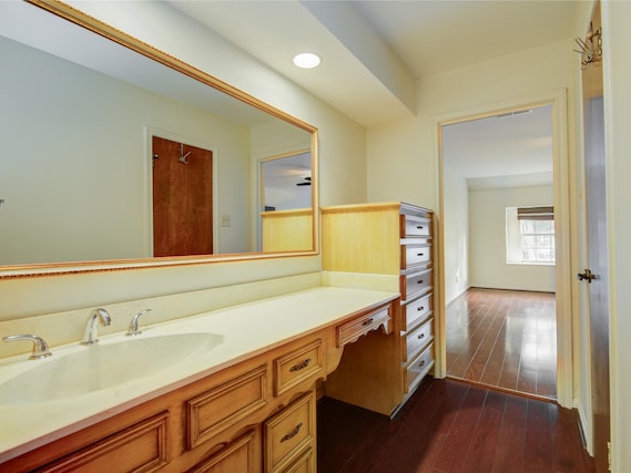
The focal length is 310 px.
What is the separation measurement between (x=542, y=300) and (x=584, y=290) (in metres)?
4.53

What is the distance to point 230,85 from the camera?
5.47 feet

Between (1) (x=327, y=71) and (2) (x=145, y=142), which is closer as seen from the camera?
(2) (x=145, y=142)

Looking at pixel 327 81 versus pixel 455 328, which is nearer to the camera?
pixel 327 81

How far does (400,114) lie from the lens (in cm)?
267

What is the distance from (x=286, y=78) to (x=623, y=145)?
1755 mm

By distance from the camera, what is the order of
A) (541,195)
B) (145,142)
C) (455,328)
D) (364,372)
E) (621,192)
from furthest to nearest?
1. (541,195)
2. (455,328)
3. (364,372)
4. (145,142)
5. (621,192)

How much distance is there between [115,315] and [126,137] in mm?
690

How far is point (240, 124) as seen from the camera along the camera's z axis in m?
1.76

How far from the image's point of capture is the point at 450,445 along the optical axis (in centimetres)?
175

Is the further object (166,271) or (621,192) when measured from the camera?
(166,271)

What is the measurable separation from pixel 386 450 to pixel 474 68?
9.18 ft

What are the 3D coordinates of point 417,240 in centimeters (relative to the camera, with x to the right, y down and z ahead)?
(74, 3, 225)

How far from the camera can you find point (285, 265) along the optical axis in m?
2.02

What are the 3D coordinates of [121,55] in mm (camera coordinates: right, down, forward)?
(-751, -702, 1252)

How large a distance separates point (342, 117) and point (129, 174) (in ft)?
5.93

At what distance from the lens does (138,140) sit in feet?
4.32

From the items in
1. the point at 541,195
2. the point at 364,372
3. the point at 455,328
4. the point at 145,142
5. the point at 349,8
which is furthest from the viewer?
the point at 541,195

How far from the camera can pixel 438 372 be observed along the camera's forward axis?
259 centimetres

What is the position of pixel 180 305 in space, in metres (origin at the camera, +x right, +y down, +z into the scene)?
(-0.59, 0.30, 1.40)

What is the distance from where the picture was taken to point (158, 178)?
54.3 inches

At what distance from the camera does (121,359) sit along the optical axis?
3.56 feet

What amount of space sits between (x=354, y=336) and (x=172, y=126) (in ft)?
4.19
